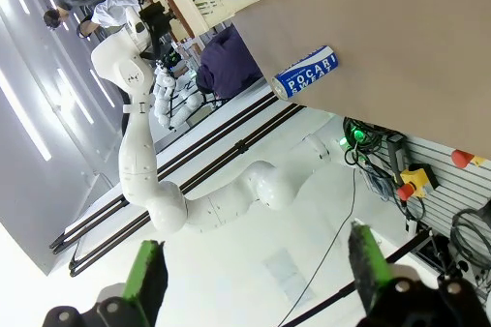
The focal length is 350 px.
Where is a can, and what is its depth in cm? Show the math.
Location: (319, 63)
Opposite edges: (298, 62), (311, 82)
Apparent span = √((311 − 298)² + (82 − 62)²) = 24 px
Real span ≈ 4.7 cm
Distance = focal length × real span / apparent span = 350 × 4.7 / 24 = 68.5 cm
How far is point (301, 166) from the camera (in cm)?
108.7
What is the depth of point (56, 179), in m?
2.965
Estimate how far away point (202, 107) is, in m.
3.287
